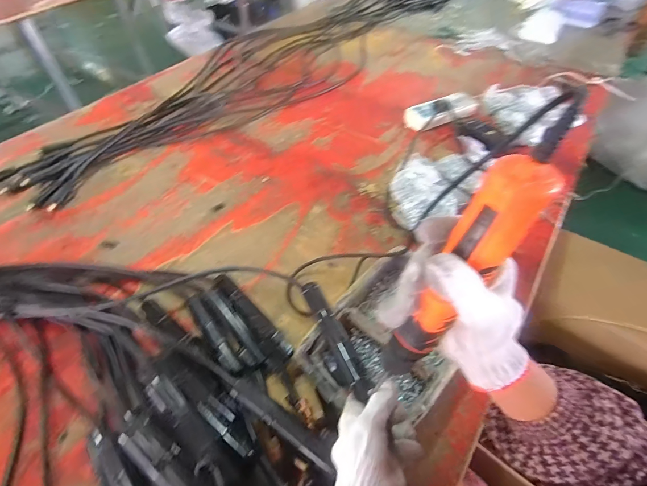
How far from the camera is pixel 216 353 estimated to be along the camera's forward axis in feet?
1.64

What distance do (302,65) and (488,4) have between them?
0.90m

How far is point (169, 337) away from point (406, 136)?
70.0 cm

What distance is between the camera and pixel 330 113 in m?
0.99

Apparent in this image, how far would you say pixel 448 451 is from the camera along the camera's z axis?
43.0 cm

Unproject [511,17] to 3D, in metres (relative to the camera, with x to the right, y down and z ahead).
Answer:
(0.773, -0.922, 1.403)

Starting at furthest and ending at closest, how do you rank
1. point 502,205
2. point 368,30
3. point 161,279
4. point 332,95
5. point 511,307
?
point 368,30 > point 332,95 > point 161,279 > point 511,307 > point 502,205

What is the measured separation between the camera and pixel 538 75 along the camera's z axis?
112.4cm

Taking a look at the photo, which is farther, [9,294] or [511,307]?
[9,294]

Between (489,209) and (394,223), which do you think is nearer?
(489,209)

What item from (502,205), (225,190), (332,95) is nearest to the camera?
(502,205)

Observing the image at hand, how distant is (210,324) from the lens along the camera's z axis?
52.4cm

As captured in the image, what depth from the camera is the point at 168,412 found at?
0.40m

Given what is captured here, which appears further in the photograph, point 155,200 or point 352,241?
point 155,200

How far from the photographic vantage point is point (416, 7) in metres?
1.46

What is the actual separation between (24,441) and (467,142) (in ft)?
3.10

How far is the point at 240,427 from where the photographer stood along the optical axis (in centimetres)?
41.5

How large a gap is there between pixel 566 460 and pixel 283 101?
3.235ft

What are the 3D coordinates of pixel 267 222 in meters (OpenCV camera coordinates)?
(-0.113, -0.042, 0.690)

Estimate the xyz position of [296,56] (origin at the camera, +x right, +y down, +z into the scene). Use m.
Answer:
(-0.091, -0.631, 1.159)

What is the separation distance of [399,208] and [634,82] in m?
2.19

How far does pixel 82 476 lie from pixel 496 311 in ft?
1.70

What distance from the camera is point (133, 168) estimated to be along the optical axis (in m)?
0.80
